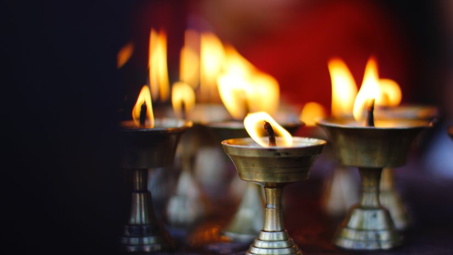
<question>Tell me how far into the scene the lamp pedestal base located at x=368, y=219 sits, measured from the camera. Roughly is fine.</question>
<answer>~517 mm</answer>
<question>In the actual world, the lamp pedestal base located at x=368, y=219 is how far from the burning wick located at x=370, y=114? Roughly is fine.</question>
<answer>~58 mm</answer>
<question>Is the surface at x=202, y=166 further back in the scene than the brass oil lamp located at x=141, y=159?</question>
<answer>Yes</answer>
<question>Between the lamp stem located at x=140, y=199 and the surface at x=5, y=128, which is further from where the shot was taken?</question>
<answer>The lamp stem located at x=140, y=199</answer>
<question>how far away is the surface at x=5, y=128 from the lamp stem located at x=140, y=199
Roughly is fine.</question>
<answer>~112 mm</answer>
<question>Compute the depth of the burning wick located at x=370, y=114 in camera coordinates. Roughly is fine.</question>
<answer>~503 mm</answer>
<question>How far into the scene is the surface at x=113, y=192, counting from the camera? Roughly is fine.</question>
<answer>~471 mm</answer>
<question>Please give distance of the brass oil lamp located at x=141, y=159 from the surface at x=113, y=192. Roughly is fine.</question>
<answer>~33 mm</answer>
